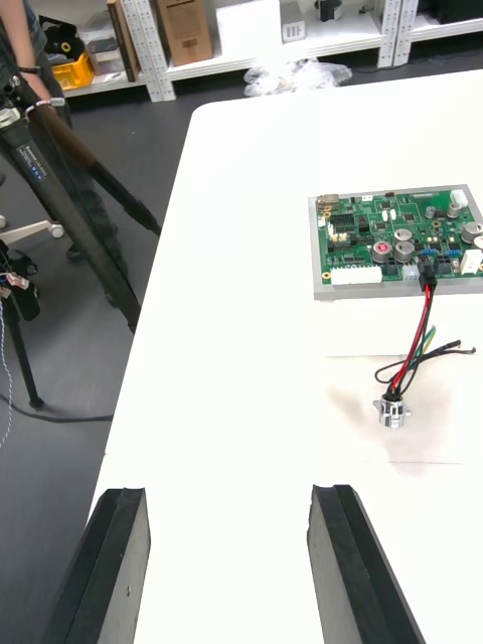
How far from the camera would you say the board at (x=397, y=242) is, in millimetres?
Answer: 434 mm
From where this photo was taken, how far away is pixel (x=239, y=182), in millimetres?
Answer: 796 mm
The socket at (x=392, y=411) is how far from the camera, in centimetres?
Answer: 41.5 cm
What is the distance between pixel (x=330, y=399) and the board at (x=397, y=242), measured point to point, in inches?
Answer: 8.3 in
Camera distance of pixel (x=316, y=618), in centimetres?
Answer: 37.8 cm
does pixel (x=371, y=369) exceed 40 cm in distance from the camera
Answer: Yes
